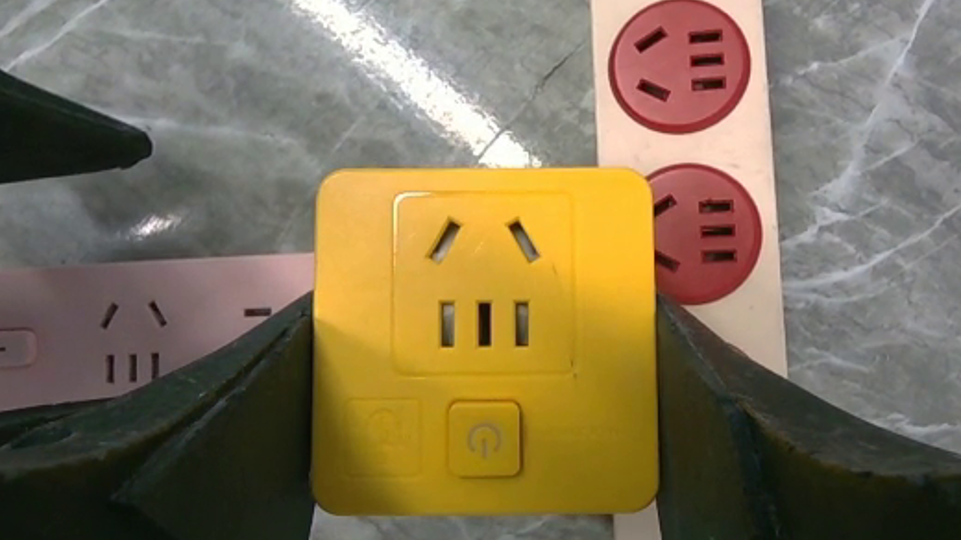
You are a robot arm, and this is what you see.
Someone behind the camera has a finger on the yellow plug @ (485, 298). Should I tell them to slide it left or right to reach the pink power strip @ (15, 339)? Return JSON.
Answer:
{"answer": "left"}
From the camera's view, is it untrue that the yellow plug @ (485, 298) is not to the left of the pink power strip @ (15, 339)? Return JSON.
Answer:
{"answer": "no"}
